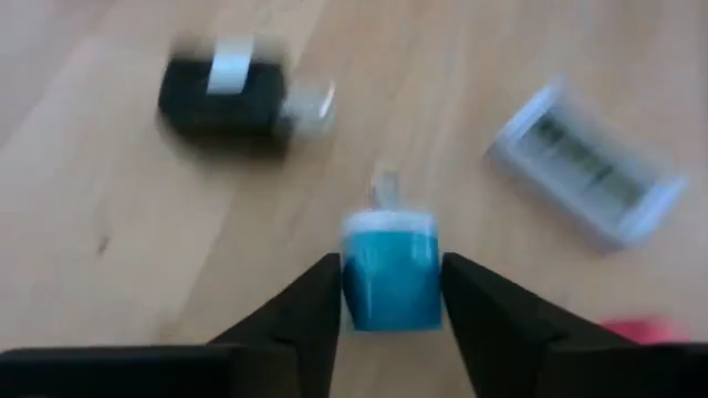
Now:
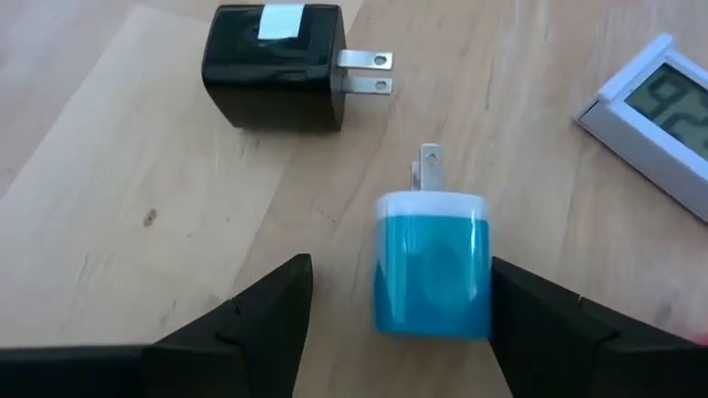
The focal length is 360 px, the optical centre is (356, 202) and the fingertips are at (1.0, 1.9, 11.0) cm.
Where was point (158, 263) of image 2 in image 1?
[112, 283]
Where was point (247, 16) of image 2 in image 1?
[197, 71]
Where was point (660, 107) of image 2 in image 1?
[545, 146]
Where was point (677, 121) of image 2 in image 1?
[559, 156]
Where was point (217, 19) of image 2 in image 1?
[169, 69]
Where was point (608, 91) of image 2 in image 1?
[508, 130]
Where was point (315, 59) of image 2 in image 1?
[262, 108]
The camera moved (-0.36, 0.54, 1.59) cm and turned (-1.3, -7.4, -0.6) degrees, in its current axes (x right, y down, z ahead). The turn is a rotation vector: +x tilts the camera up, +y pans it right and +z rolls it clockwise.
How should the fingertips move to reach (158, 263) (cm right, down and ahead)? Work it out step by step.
Same point in image 1: (112, 283)
Lens distortion: small, but there's too little parallax to triangulate reliably
Estimated depth ≈ 11.3 cm
Right of the camera = (x - centre x) * depth / focal length = (158 - 356) * 11.3 / 360 = -6.2 cm
Down from the camera = (y - centre y) * depth / focal length = (263 - 202) * 11.3 / 360 = 1.9 cm
Offset = (right, down, depth) - fingertips = (-6.2, 1.9, 11.3) - (1.0, 1.9, 11.0) = (-7.2, 0.0, 0.3) cm
Is that point where the fingertips would close? no
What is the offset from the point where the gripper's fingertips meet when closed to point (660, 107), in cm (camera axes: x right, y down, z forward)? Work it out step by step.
Same point in image 1: (545, 146)
Lens distortion: small
Corrected for the turn = (545, 146) rotated by (1.3, 7.4, 0.6) degrees = (611, 135)
Shift in x = 611 - 660 = -49 px
Pixels from centre = 611 - 356 = 255 px
Depth = (focal length * move right - pixels from centre * move ahead) / shift = (360 * (-0.36) - 255 * 1.59) / (-49) = (-129.6 - 405.45) / (-49) = -535.05 / (-49) = 10.9 cm
Right of the camera = (x - centre x) * depth / focal length = (660 - 356) * 10.9 / 360 = 9.2 cm
Down from the camera = (y - centre y) * depth / focal length = (107 - 202) * 10.9 / 360 = -2.9 cm
Offset = (right, down, depth) - fingertips = (9.2, -2.9, 10.9) - (1.0, 1.9, 11.0) = (8.2, -4.8, -0.1) cm
Is that point where the fingertips would close? no
